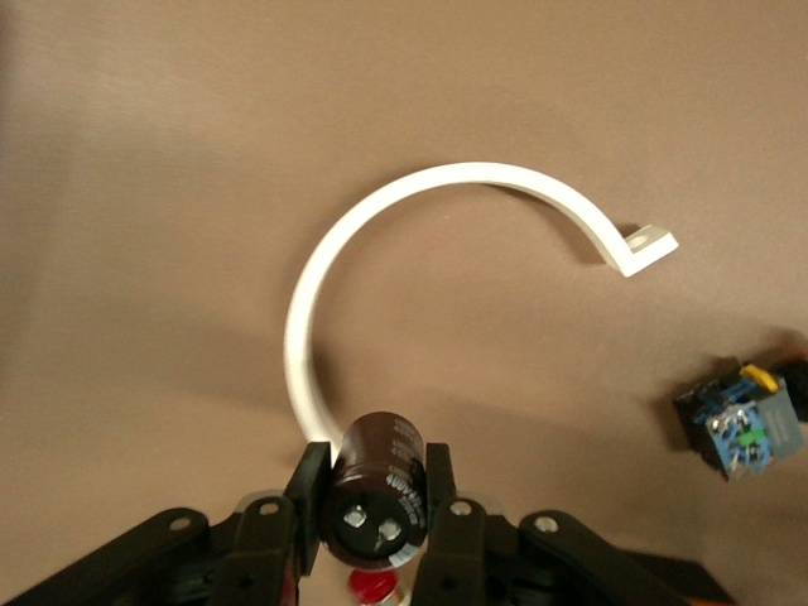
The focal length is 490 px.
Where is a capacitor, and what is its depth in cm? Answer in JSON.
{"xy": [374, 508], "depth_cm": 12.9}
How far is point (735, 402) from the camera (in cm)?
21.7
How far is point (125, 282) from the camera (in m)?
0.219
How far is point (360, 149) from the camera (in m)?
0.213
